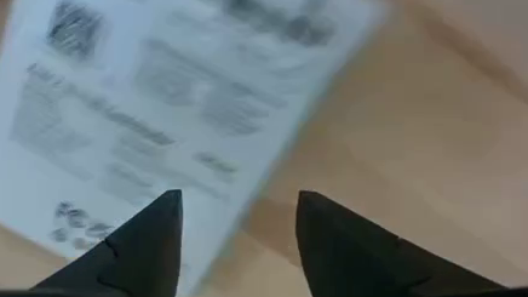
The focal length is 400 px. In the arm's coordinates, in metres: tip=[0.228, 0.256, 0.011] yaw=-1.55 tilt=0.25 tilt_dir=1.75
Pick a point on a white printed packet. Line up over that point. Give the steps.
White printed packet: pixel (184, 35)
Going straight down, the gripper lands at: (259, 174)
Error right in the image ≈ -0.024 m
Error up in the image ≈ 0.044 m
Image right, in the arm's axes = (cos(yaw), sin(yaw)) = (cos(-1.55), sin(-1.55)) = (0.021, -1.000)
Image up, in the arm's axes = (-sin(yaw), cos(yaw)) = (1.000, 0.021)
Move = error right · image right + error up · image up = -0.024 · (0.021, -1.000) + 0.044 · (1.000, 0.021) = (0.043, 0.025) m
New position = tip + move = (0.228, 0.256) + (0.043, 0.025) = (0.271, 0.281) m
Distance to move = √(0.043² + 0.025²) = 0.050 m
Lined up already (within 0.02 m)? 0.050 ≥ 0.02, so no
